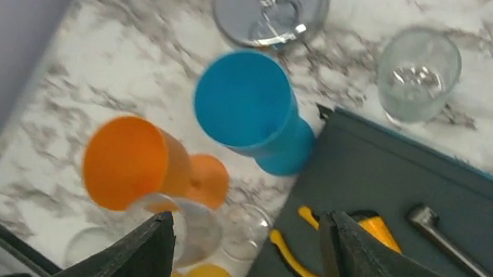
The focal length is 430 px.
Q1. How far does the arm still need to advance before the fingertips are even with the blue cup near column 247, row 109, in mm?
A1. About 224mm.

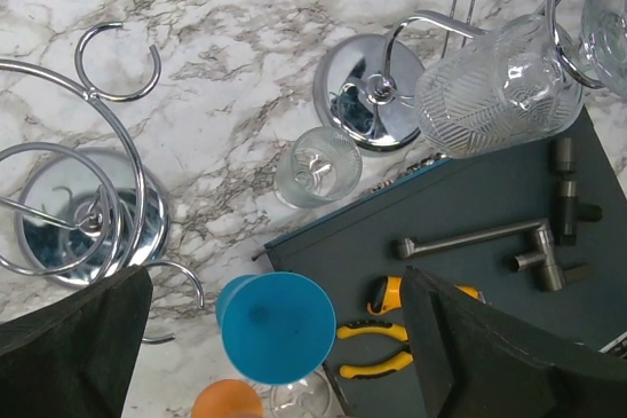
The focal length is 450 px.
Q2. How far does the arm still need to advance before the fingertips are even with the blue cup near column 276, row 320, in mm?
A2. About 89mm.

